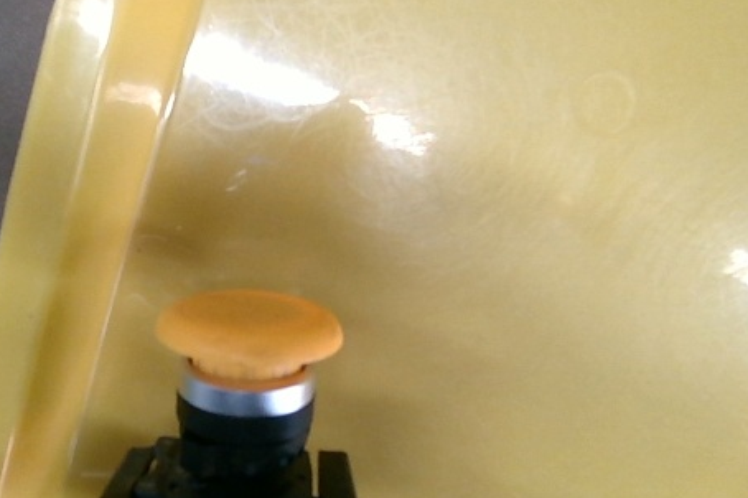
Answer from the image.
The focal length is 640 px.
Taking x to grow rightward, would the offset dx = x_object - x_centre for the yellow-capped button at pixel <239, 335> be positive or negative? Negative
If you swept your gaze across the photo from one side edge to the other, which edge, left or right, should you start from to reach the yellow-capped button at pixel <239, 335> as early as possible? Left
